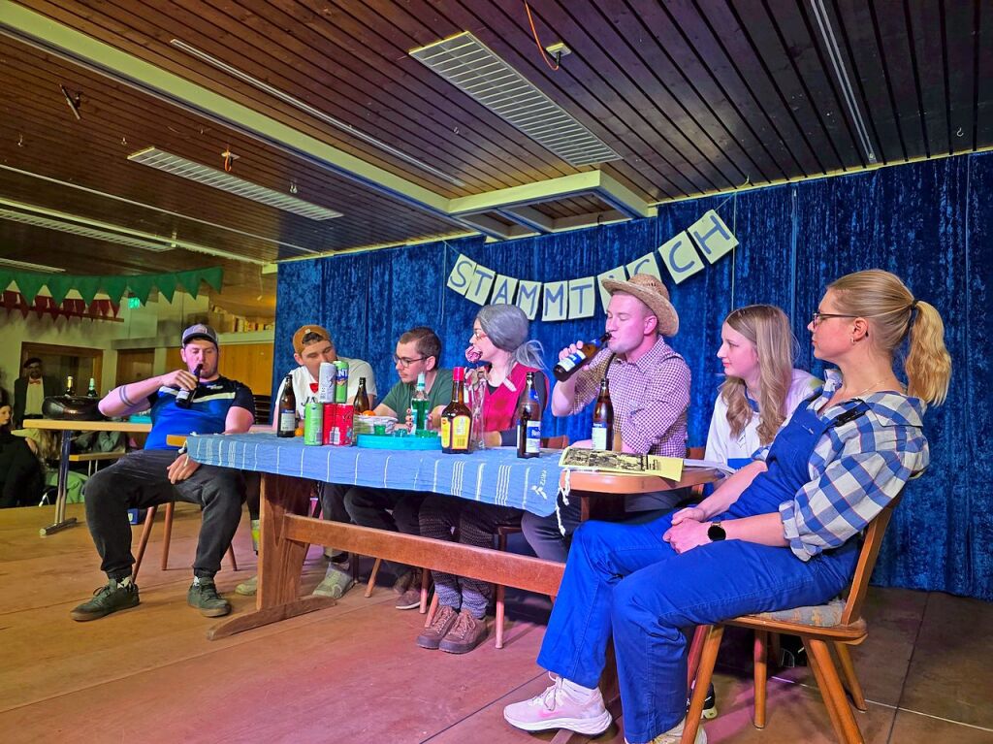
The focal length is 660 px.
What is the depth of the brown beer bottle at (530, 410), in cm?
191.5
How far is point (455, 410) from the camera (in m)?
1.966
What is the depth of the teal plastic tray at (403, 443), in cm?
213.9
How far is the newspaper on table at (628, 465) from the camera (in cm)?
158.8
